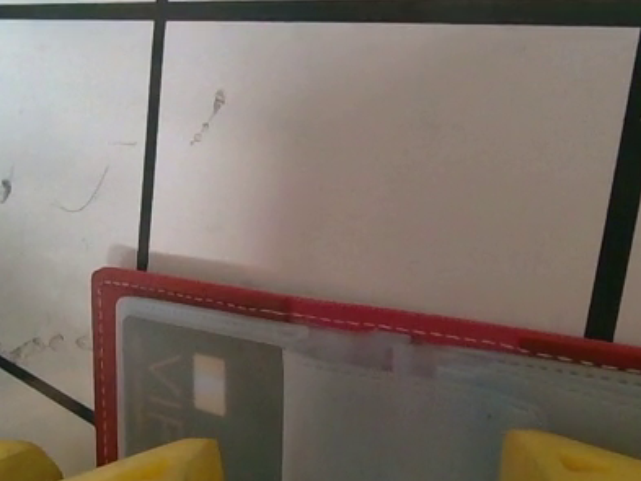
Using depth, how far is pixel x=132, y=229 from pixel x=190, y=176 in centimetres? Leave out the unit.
2
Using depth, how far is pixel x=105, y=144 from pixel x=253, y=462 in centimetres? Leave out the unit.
8
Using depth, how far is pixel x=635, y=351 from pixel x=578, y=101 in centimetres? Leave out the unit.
3
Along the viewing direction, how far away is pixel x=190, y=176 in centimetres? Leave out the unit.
14
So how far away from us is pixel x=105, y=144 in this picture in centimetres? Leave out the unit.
15
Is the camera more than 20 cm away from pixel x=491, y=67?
No.
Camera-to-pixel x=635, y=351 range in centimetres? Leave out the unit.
8
